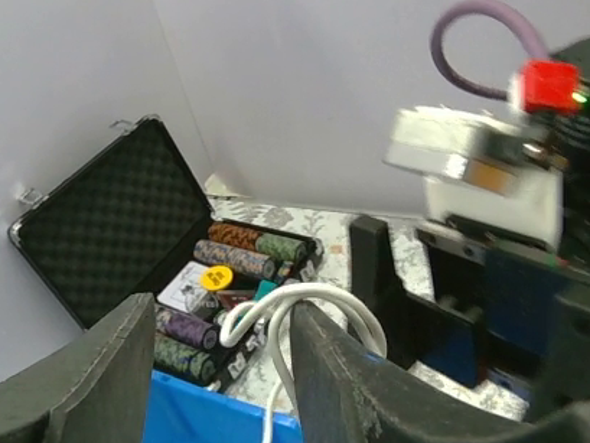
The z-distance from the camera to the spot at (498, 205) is 25 cm.
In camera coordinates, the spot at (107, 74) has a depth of 85 cm.
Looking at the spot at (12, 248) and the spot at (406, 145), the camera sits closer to the spot at (406, 145).
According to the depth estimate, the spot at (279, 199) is 108 cm from the camera.
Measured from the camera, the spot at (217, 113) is 102 cm away.
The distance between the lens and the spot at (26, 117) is 73 cm.
